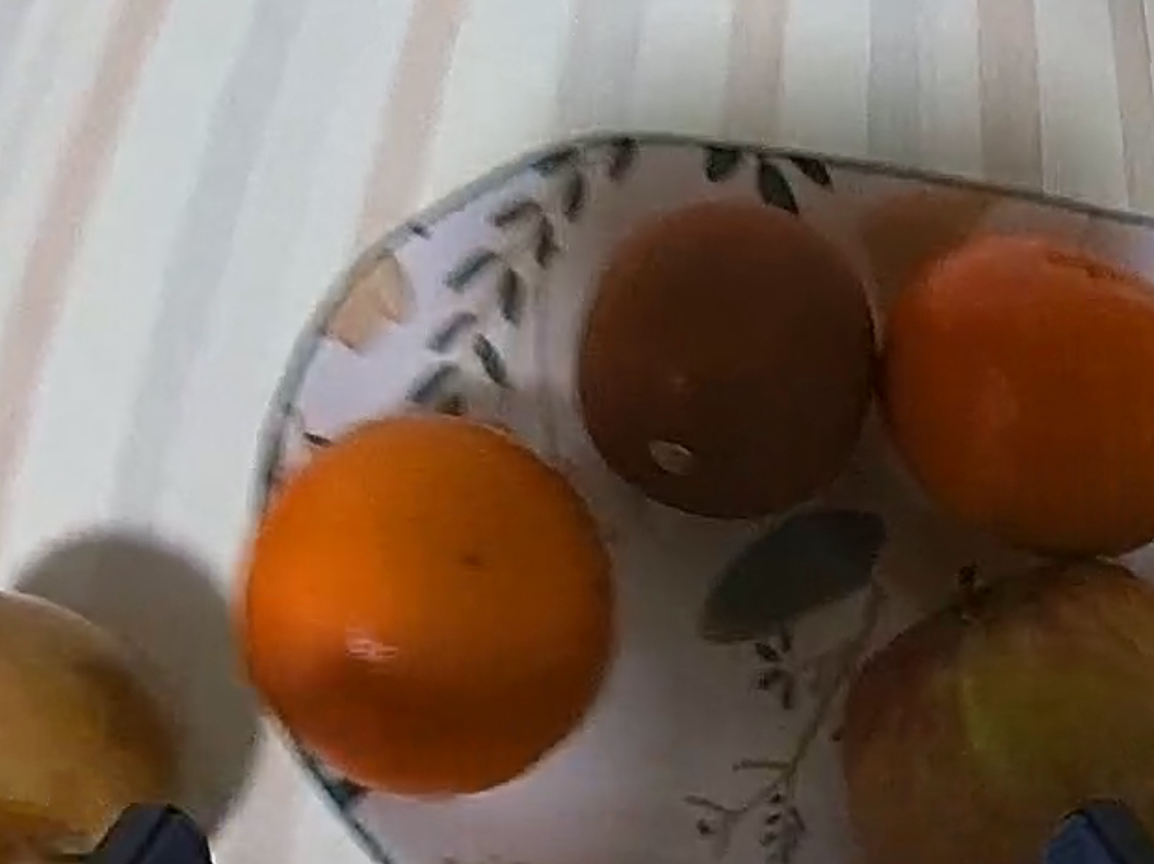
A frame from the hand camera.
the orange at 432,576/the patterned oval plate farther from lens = the patterned oval plate
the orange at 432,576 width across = 58 millimetres
